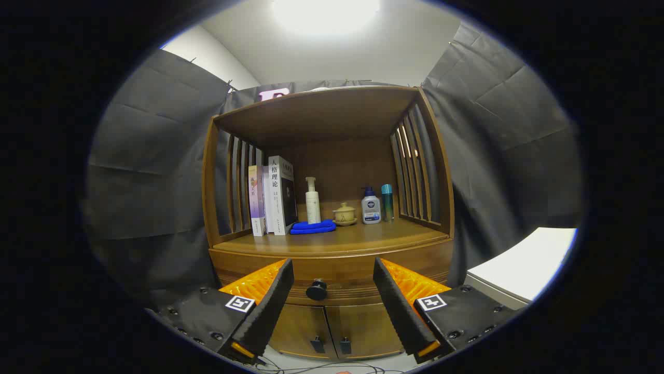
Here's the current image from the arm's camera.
Please determine how far apart pixel (x=377, y=210) and pixel (x=292, y=85) are. Measure in cm. Roughly is fine.
Answer: The distance is about 164 cm.
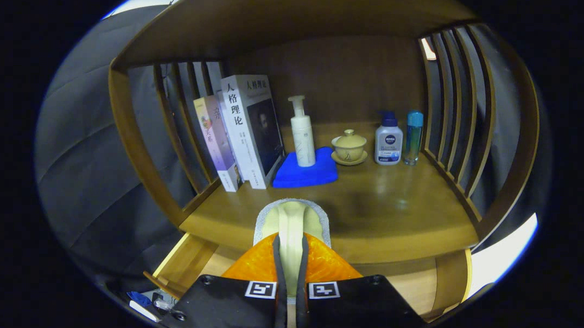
Please determine how far apart pixel (x=434, y=206) and pixel (x=330, y=257) are. Measure in cm. Roughly is fine.
Answer: The distance is about 25 cm.
